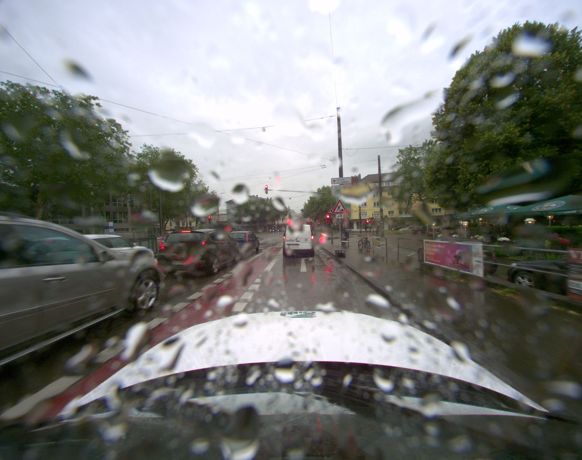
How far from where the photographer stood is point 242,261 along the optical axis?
12.9 meters

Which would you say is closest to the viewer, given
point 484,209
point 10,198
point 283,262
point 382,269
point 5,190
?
point 382,269

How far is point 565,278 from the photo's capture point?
3652 mm

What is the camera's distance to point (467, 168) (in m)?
18.4

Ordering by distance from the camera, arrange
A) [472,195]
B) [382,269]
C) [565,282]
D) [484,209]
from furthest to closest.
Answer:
[472,195], [484,209], [382,269], [565,282]

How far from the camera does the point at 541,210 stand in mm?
11674

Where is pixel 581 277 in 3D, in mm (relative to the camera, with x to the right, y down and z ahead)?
(4604, 766, 3499)

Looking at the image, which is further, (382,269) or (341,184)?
(341,184)

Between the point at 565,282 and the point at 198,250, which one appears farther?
the point at 198,250

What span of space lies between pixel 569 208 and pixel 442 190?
13220 mm

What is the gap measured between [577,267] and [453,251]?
2787 millimetres

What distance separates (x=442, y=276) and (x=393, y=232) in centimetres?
3718

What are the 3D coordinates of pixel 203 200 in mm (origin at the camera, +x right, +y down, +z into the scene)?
(-22129, -6835, 52485)

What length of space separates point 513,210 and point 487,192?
18.0 ft

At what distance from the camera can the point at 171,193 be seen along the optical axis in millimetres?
47858

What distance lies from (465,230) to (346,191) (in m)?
17.7

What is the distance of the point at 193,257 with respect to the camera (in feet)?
22.5

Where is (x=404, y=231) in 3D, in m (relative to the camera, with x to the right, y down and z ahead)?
(20.18, 0.55, 39.98)

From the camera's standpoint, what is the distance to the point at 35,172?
969 inches

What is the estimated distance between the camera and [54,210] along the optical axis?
33649mm

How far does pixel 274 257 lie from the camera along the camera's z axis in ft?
38.8

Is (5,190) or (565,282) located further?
(5,190)

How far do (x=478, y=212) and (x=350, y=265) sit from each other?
45.1 feet
